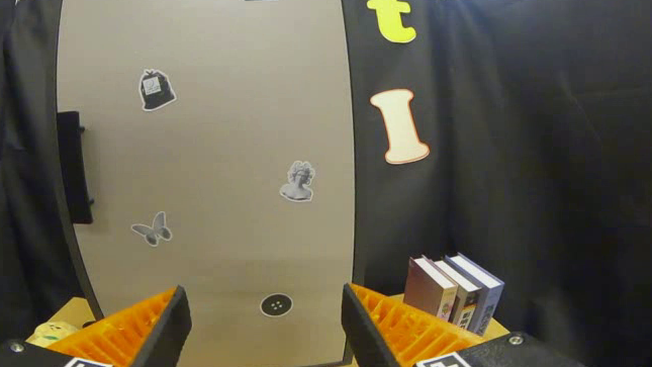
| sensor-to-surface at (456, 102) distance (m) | 1.23 |
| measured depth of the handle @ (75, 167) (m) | 0.29 |
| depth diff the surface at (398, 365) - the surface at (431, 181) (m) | -1.13 |
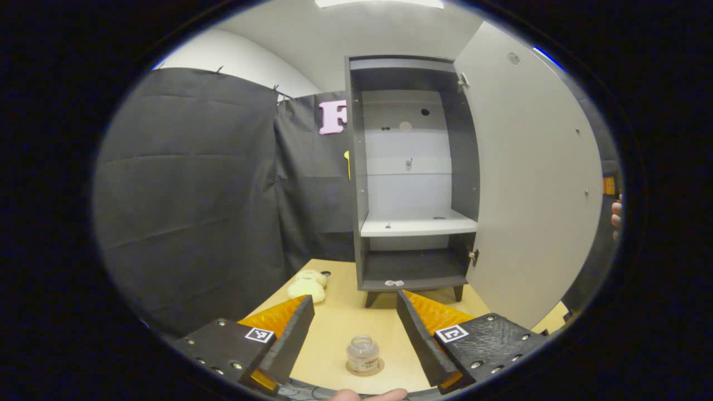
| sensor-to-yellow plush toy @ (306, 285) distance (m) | 0.52 |
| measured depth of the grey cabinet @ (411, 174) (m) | 0.64 |
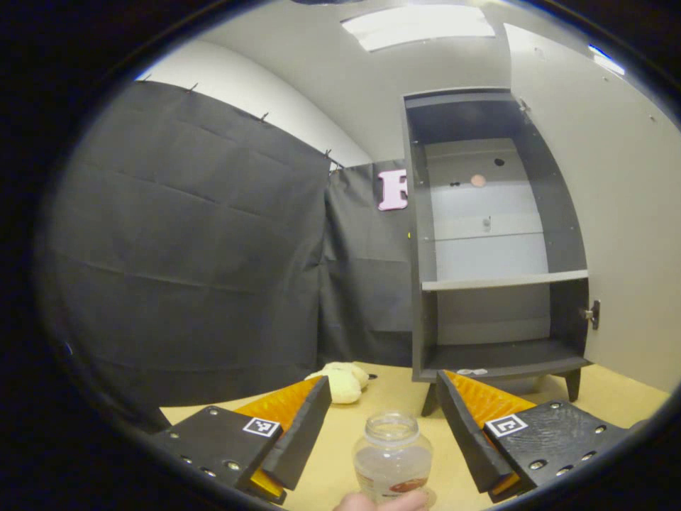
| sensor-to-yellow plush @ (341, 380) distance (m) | 0.42 |
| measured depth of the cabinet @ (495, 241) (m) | 0.52 |
